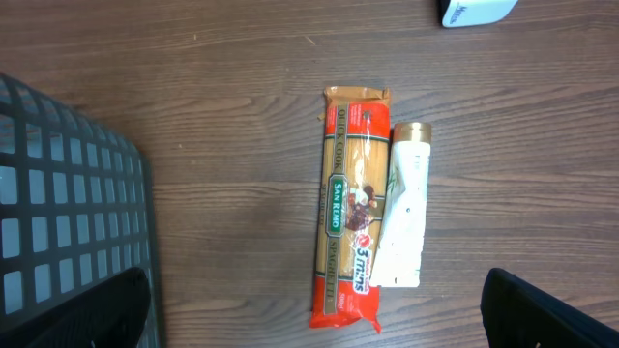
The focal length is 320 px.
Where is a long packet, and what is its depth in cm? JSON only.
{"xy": [353, 188], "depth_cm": 40.1}
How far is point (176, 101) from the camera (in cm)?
46.2
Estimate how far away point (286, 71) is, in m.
0.46
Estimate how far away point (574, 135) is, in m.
0.43
